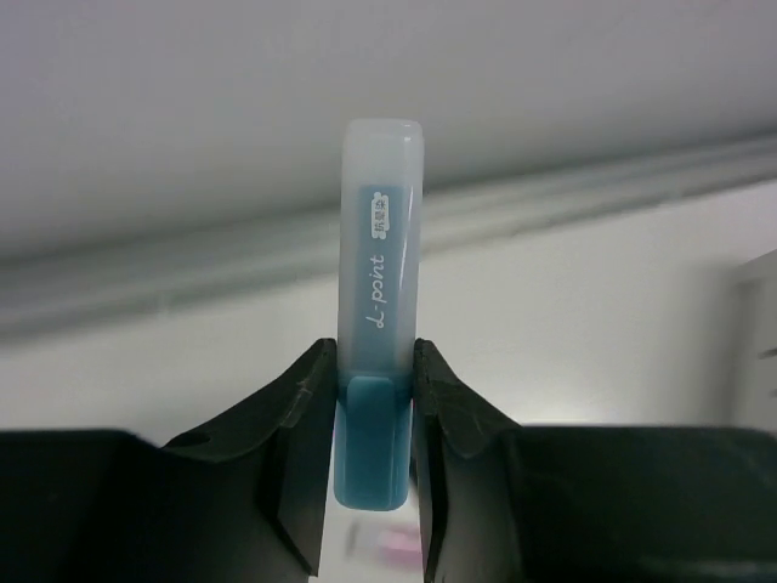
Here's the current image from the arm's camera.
the blue highlighter seen at (381,148) end-to-end length = 107 mm.
the blue highlighter seen at (381,148) grasp width = 21 mm.
